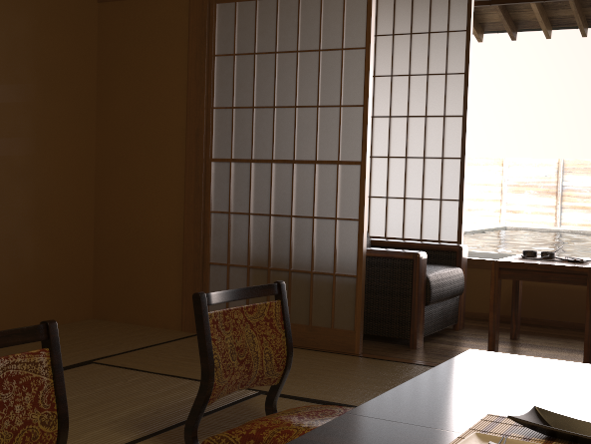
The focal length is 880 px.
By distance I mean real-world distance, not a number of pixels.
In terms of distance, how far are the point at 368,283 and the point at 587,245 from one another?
4.26m

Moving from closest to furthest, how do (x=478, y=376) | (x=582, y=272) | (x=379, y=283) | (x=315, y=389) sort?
1. (x=478, y=376)
2. (x=315, y=389)
3. (x=582, y=272)
4. (x=379, y=283)

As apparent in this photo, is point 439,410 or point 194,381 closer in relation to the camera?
point 439,410

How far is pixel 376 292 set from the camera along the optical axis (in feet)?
16.2

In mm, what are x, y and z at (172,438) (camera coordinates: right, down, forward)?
(-425, 749, 3041)

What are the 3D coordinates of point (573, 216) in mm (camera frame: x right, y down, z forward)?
(3622, -77, 11637)

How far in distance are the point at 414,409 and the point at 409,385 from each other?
0.84 ft

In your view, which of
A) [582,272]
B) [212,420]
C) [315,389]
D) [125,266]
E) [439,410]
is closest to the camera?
[439,410]

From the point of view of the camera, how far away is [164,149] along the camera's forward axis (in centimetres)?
515

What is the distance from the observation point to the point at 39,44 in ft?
16.2

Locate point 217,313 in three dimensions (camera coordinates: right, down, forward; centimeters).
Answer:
(-25, 29, 282)

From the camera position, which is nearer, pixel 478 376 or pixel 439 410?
pixel 439 410

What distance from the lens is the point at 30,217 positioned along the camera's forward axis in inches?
195

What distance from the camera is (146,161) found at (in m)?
5.22

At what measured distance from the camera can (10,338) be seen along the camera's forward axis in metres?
2.04

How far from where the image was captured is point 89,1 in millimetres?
5288

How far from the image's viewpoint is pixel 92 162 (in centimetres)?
538

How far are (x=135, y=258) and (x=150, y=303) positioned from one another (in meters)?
0.29

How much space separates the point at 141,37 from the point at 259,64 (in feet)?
11.8

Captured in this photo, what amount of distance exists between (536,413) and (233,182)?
6919mm

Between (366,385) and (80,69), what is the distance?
2.64 m

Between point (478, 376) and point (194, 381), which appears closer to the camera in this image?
point (478, 376)

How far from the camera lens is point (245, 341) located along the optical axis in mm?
2945
